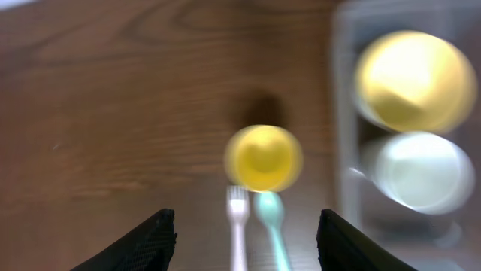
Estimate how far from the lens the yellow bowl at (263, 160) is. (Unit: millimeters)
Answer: About 289 mm.
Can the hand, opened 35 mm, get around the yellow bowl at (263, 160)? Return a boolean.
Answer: False
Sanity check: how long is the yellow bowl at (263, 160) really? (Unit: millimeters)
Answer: It's 113 mm long.
